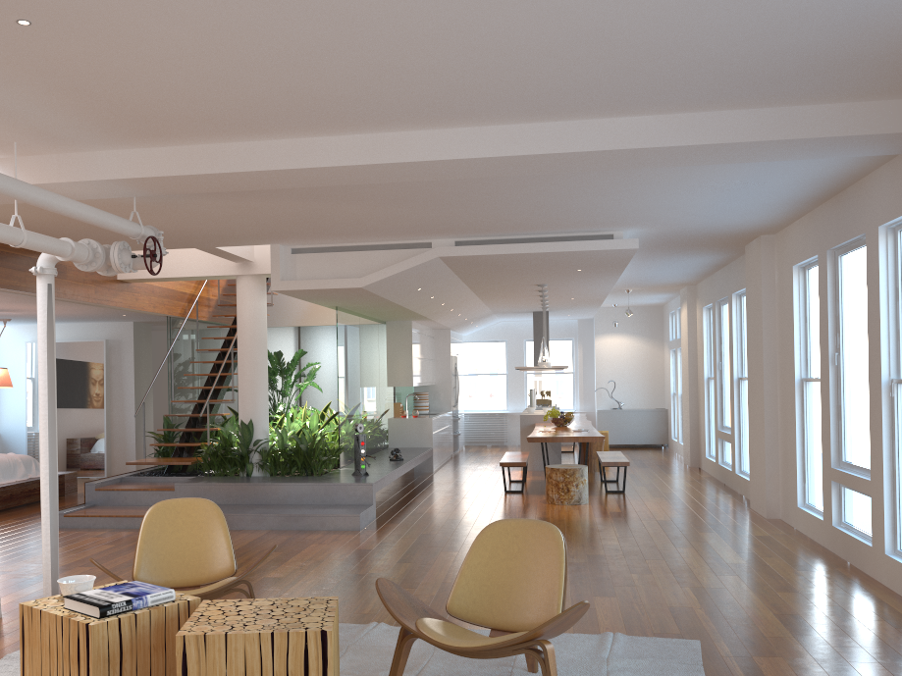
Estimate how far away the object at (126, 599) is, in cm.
349.4
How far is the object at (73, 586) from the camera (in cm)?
361.4
